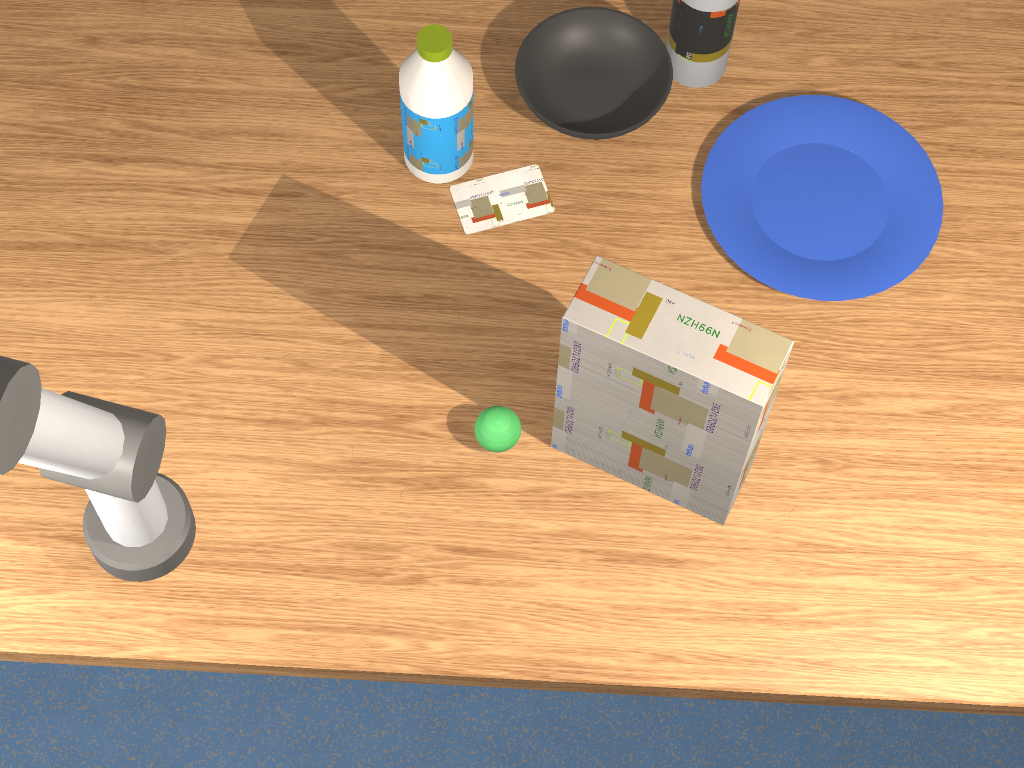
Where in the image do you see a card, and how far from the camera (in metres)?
(501, 199), 1.640 metres

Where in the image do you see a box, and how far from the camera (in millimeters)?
(664, 388), 1340 millimeters

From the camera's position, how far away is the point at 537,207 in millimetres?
1637

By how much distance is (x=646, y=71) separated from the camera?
5.543 feet

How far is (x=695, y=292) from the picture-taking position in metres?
1.601

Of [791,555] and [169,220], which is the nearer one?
[791,555]

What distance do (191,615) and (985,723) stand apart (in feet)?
4.209

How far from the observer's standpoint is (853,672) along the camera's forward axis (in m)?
1.449

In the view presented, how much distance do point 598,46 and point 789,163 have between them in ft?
0.710

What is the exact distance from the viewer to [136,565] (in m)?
1.443

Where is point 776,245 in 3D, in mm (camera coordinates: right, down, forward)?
(240, -126, 1619)

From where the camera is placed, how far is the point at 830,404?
1.554 m

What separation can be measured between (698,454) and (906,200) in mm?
384

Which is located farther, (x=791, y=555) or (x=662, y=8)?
(x=662, y=8)

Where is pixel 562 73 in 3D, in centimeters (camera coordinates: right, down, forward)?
(4.8, -29.5, 169.9)

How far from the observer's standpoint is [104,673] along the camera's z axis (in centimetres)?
236.3

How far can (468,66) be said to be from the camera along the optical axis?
5.084 ft

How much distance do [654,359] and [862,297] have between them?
0.350 metres

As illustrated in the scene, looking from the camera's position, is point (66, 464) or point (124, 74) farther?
point (124, 74)
